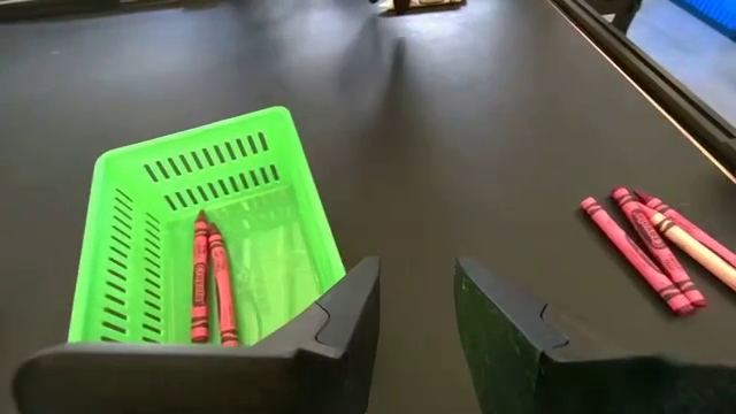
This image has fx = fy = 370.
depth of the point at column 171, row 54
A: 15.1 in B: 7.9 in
A
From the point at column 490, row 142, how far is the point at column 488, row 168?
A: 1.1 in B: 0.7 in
A
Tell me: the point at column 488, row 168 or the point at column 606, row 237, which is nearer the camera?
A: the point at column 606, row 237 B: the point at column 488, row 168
A
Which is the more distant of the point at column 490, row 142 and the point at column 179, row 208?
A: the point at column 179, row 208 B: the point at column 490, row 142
B
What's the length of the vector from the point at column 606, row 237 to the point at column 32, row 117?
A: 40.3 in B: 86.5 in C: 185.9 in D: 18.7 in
D
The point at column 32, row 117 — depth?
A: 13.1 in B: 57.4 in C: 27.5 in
A
